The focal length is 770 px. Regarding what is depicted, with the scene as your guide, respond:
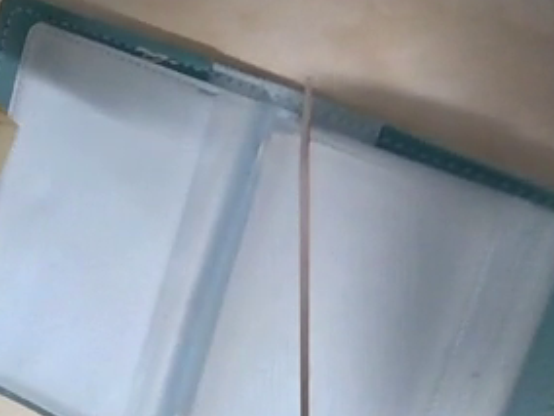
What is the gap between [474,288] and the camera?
170mm

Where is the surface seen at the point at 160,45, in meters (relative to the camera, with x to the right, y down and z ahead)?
(-0.027, -0.038, 0.182)

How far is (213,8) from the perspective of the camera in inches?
7.04

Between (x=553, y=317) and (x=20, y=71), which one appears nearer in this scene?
(x=553, y=317)

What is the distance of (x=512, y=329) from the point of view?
16.9cm

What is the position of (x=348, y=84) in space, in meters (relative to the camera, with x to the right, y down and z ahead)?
(0.016, -0.028, 0.172)

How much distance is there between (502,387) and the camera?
0.17 m

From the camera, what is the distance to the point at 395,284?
0.574ft

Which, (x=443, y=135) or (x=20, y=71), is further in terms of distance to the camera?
(x=20, y=71)

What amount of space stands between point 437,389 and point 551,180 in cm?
5.4

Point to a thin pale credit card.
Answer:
[305, 266]

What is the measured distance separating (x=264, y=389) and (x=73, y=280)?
0.181 ft

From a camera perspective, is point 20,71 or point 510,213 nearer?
point 510,213

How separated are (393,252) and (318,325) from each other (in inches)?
0.96

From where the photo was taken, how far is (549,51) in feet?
0.52

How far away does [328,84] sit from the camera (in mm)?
173

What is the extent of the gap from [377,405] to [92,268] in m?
0.08

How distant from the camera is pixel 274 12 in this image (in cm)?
17.4
